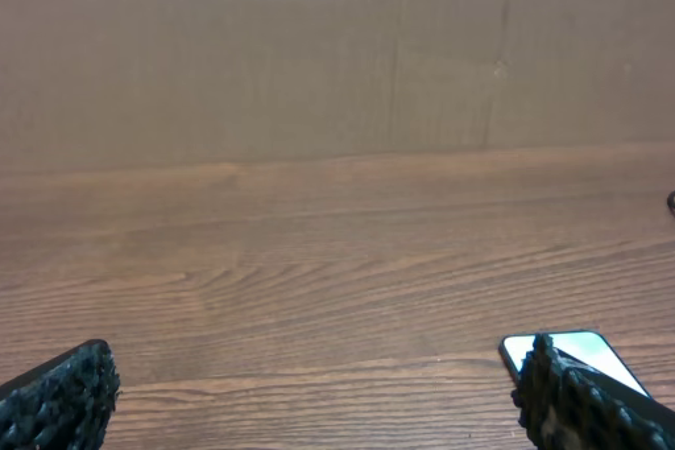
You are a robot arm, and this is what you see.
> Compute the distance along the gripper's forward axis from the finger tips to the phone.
About 0.158 m along the axis.
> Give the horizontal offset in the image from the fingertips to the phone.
It's 0.181 m to the right.
